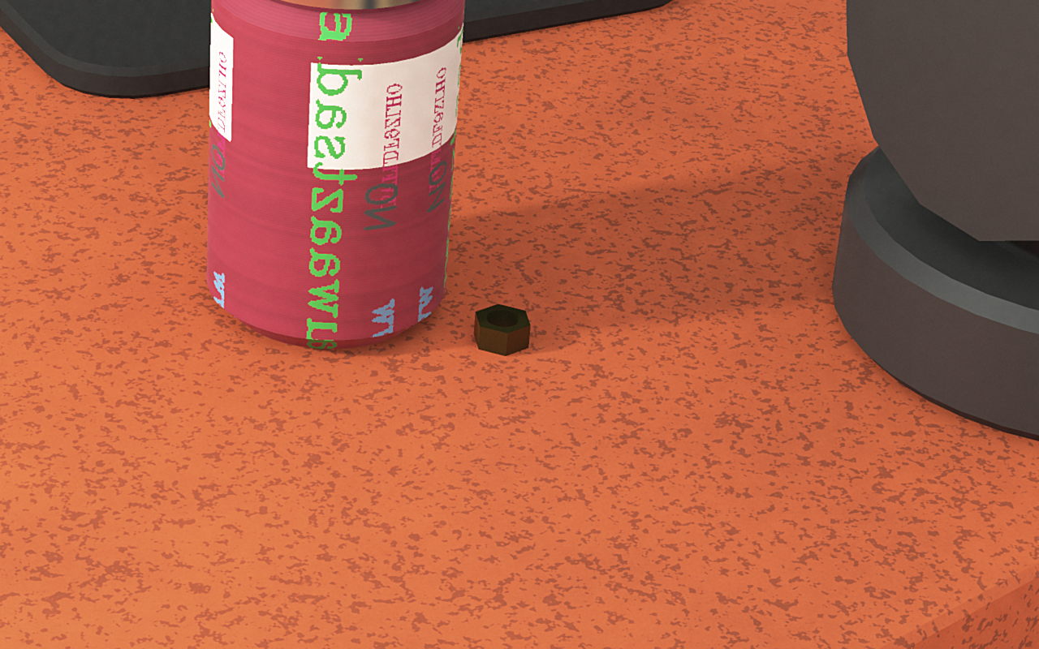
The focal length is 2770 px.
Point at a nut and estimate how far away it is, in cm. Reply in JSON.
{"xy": [502, 329], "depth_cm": 68.6}
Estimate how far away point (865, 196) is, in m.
0.702
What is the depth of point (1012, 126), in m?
0.646
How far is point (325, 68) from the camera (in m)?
0.641
